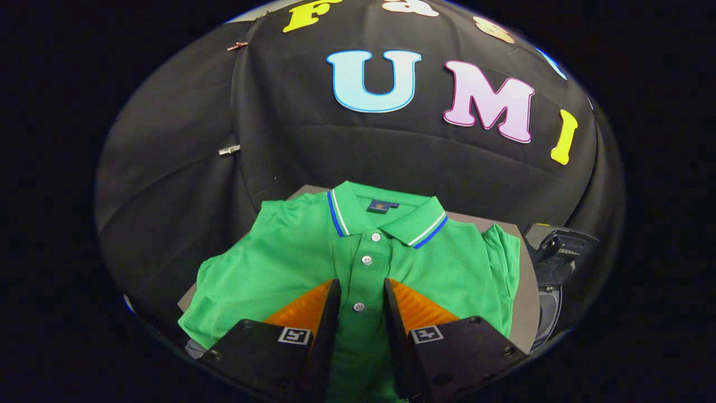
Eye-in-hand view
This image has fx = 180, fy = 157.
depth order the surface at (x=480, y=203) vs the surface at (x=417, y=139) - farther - The surface at (x=480, y=203)
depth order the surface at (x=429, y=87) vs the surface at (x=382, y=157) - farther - The surface at (x=382, y=157)
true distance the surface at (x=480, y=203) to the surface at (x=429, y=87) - 23 inches
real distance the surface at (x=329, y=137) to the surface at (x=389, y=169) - 11 inches
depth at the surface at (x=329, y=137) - 25 inches
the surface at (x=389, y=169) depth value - 27 inches
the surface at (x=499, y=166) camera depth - 22 inches
